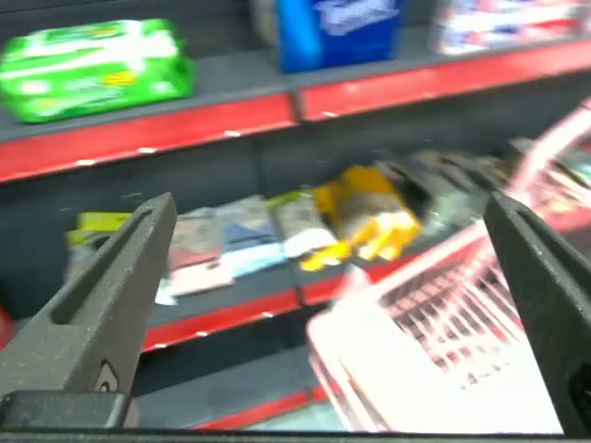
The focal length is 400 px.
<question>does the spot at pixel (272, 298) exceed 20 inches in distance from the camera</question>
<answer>Yep</answer>
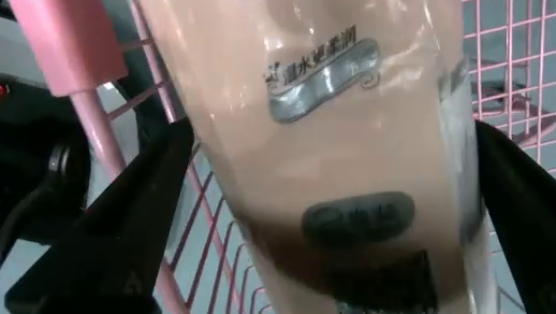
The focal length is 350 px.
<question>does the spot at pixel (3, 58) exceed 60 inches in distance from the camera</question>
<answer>Nope</answer>
